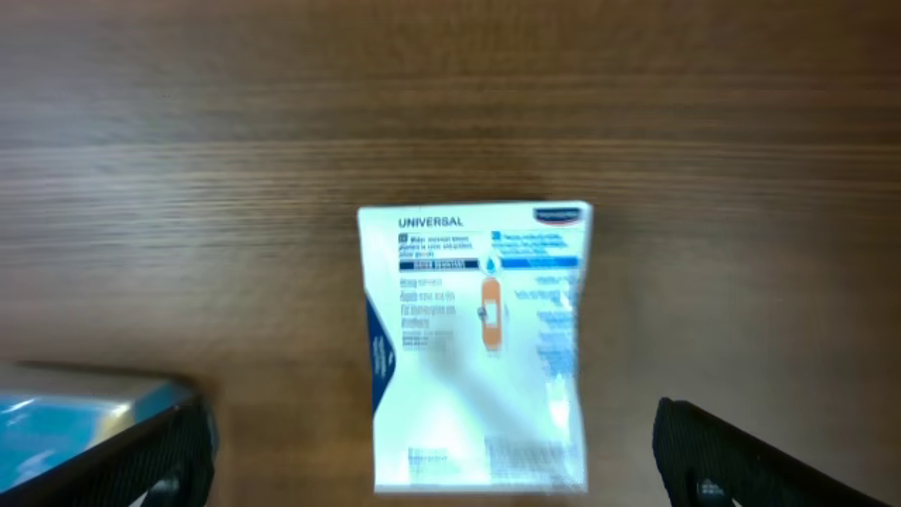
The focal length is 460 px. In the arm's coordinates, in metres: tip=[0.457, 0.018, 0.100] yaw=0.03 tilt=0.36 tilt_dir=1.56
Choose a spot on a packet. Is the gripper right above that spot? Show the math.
Packet: pixel (473, 266)
Spot straight below the gripper: (443, 337)
Offset right in the image ≈ 0.011 m
Offset up in the image ≈ 0.025 m
Image right, in the arm's axes = (cos(yaw), sin(yaw)) = (cos(0.03), sin(0.03)) = (1.000, 0.030)
Image up, in the arm's axes = (-sin(yaw), cos(yaw)) = (-0.030, 1.000)
Move = offset right × image right + offset up × image up = 0.011 × (1.000, 0.030) + 0.025 × (-0.030, 1.000) = (0.010, 0.025) m
Target = tip + move = (0.457, 0.018) + (0.010, 0.025) = (0.467, 0.043) m
Length of the move = √(0.010² + 0.025²) = 0.027 m
Lined up (within 0.02 m)? 0.027 ≥ 0.02, so no
